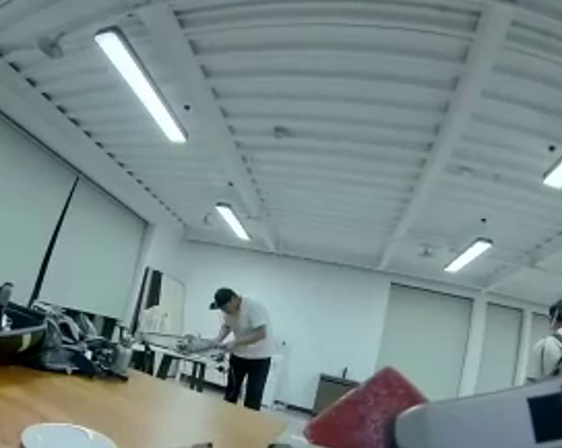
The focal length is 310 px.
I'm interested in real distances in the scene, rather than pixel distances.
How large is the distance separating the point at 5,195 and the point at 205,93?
2.483 meters

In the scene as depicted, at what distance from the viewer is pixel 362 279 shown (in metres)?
5.072

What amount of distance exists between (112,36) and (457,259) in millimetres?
4299

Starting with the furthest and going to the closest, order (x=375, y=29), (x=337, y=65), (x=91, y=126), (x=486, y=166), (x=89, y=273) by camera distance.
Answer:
1. (x=89, y=273)
2. (x=91, y=126)
3. (x=486, y=166)
4. (x=337, y=65)
5. (x=375, y=29)

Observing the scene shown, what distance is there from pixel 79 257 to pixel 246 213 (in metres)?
2.517

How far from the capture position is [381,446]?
123 millimetres

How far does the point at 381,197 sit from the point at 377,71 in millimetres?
1745

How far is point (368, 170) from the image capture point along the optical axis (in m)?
3.293

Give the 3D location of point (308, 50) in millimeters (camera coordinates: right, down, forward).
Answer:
(210, -1216, 2136)

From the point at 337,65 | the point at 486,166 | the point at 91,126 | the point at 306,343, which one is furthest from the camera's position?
the point at 306,343

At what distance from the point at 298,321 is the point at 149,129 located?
352.6 centimetres

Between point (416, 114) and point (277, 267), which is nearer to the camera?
point (416, 114)

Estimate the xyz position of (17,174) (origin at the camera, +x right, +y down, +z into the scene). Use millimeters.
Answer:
(-2932, -705, 2873)

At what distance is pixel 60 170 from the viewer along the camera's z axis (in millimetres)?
3483

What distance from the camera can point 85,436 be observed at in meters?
0.384

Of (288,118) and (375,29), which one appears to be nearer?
(375,29)

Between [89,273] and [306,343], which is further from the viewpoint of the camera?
[306,343]

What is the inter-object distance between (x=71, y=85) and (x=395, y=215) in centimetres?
398.7

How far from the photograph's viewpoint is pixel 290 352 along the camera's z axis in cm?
470.2

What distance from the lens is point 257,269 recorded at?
518.2 centimetres

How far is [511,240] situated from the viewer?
3.787 m

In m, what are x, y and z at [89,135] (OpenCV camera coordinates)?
(-2.360, -1.219, 3.552)

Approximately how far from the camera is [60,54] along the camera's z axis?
185.8cm
